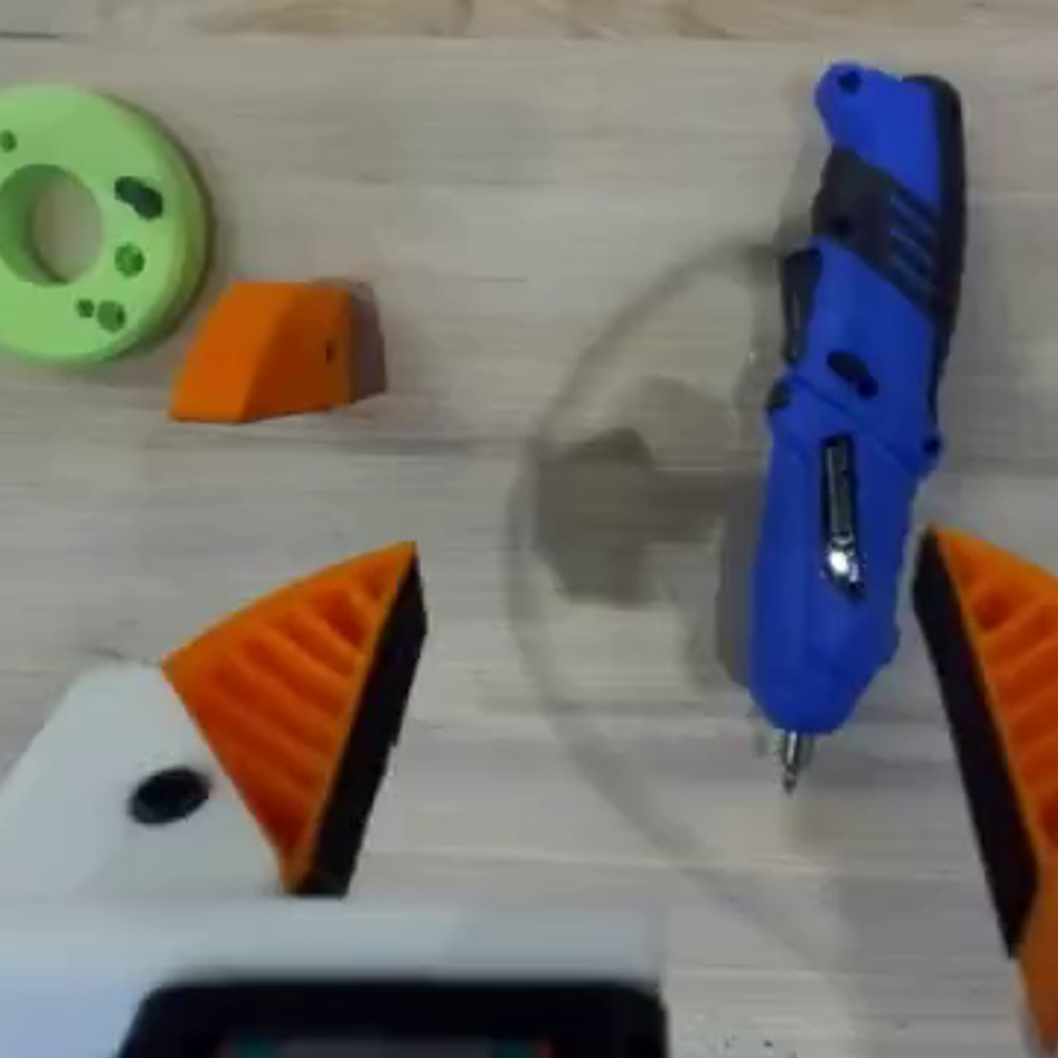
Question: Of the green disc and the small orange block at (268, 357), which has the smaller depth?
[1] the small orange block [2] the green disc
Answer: [1] the small orange block

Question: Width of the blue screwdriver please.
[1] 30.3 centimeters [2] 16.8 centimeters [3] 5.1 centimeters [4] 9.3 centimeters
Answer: [3] 5.1 centimeters

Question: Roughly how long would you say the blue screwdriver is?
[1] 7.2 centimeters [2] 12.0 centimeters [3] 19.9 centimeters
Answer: [3] 19.9 centimeters

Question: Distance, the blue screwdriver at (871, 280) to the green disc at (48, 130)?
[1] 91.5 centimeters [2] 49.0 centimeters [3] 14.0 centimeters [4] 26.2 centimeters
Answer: [4] 26.2 centimeters

